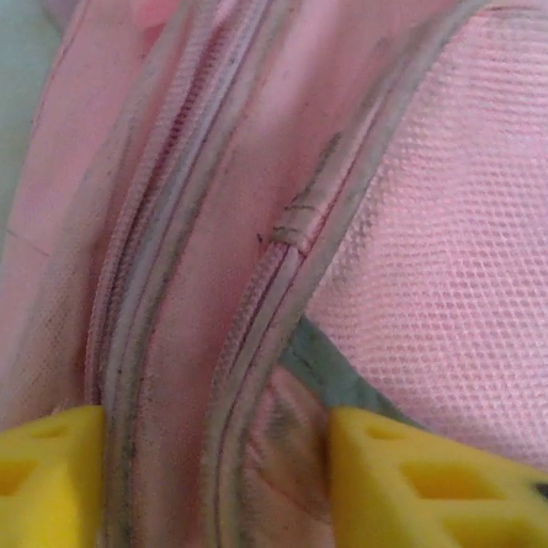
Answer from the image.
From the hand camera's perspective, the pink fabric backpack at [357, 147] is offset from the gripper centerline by 0.05 metres up.
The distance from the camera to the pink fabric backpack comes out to 0.09 metres.
